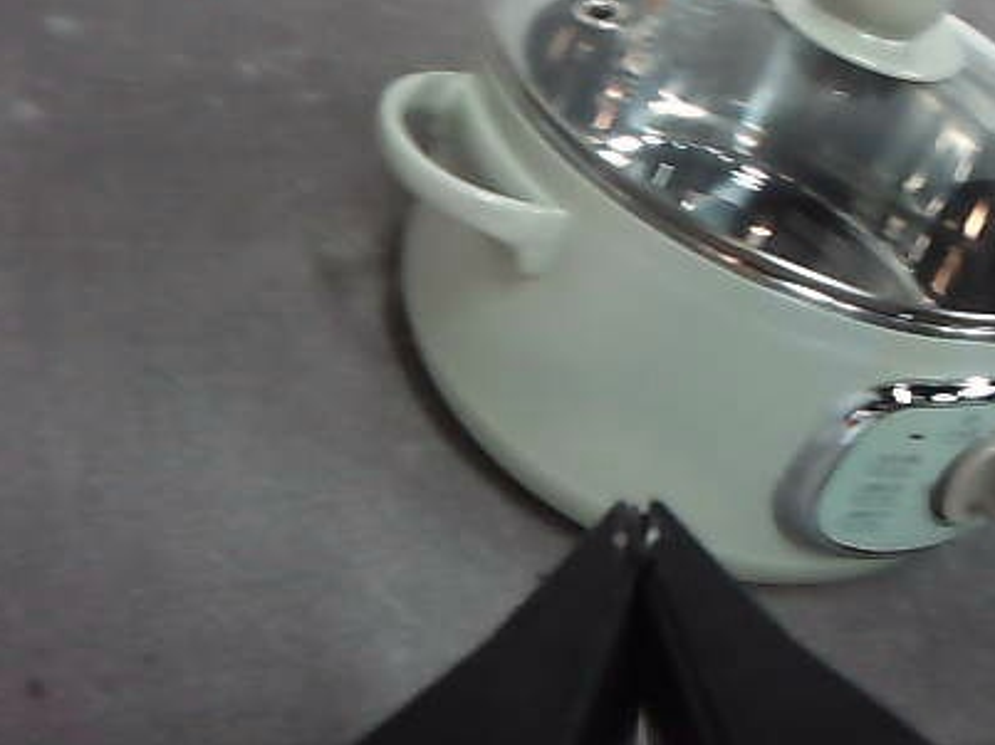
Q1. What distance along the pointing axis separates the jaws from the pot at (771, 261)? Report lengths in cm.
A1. 16.6 centimeters

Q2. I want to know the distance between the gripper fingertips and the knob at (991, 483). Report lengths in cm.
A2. 22.8 centimeters

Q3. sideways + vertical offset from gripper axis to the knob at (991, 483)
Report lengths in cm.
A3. Right 10.5 centimeters, down 9.2 centimeters

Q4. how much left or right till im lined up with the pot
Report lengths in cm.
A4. Right 3.5 centimeters

